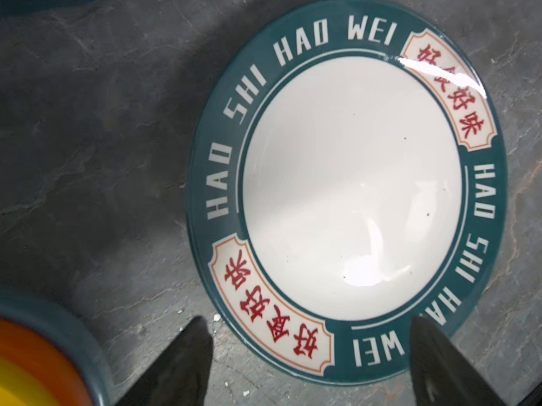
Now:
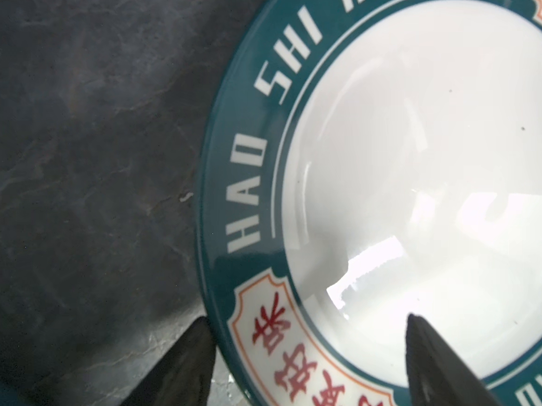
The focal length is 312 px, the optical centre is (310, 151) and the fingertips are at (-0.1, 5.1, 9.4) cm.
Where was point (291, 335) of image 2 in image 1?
[251, 279]
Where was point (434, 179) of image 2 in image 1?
[348, 173]
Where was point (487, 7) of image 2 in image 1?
[374, 61]
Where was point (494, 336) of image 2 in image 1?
[397, 284]
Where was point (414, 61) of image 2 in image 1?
[329, 96]
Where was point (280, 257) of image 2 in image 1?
[242, 226]
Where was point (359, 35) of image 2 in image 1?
[290, 80]
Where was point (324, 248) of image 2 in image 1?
[273, 223]
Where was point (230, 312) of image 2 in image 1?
[209, 257]
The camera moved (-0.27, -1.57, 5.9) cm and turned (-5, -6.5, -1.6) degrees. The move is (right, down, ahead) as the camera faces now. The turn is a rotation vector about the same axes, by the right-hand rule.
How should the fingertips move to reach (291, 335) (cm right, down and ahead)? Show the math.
Match in image 1: (251, 279)
Lens distortion: small
With the camera's turn undone = (251, 279) rotated by (5, 6.5, 1.6) degrees = (285, 245)
Parallax in y = 245 - 335 = -90 px
Pixels from centre = 245 - 151 = 94 px
Depth = (focal length * move down - pixels from centre * move ahead) / parallax = (312 * (-1.57) - 94 * 5.9) / (-90) = (-489.84 - 554.6) / (-90) = -1044.44 / (-90) = 11.6 cm
Right of the camera ≈ -0.7 cm
Down from the camera ≈ 6.4 cm
From the fingertips = (right, down, depth) - fingertips = (-0.7, 6.4, 11.6) - (-0.1, 5.1, 9.4) = (-0.6, 1.3, 2.2) cm
Between the fingers? no
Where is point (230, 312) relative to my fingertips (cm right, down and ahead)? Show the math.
Match in image 1: (209, 257)
Lens distortion: small
With the camera's turn undone = (209, 257) rotated by (5, 6.5, 1.6) degrees = (246, 223)
Parallax in y = 223 - 312 = -89 px
Pixels from centre = 223 - 151 = 72 px
Depth = (focal length * move down - pixels from centre * move ahead) / parallax = (312 * (-1.57) - 72 * 5.9) / (-89) = (-489.84 - 424.8) / (-89) = -914.64 / (-89) = 10.3 cm
Right of the camera ≈ -2.7 cm
Down from the camera ≈ 5.0 cm
From the fingertips = (right, down, depth) - fingertips = (-2.7, 5.0, 10.3) - (-0.1, 5.1, 9.4) = (-2.6, -0.1, 0.9) cm
Between the fingers? maybe
